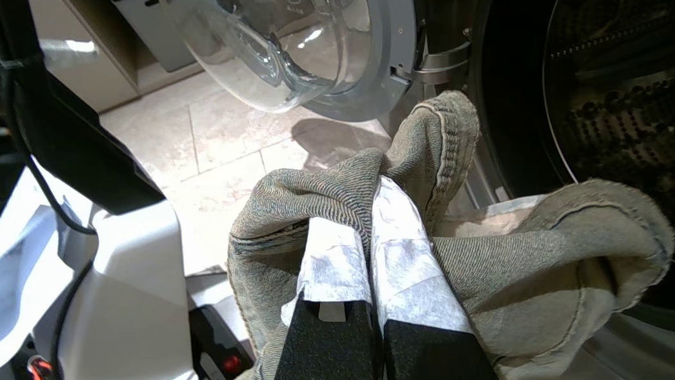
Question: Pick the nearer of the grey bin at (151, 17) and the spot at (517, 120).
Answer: The spot at (517, 120)

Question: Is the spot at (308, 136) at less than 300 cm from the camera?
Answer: Yes

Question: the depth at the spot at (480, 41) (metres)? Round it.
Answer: 0.58 m

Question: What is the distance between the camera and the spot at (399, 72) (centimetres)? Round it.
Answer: 68 cm

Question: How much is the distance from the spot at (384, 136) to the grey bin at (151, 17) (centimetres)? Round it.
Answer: 88 cm

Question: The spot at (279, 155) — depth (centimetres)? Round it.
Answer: 132 cm

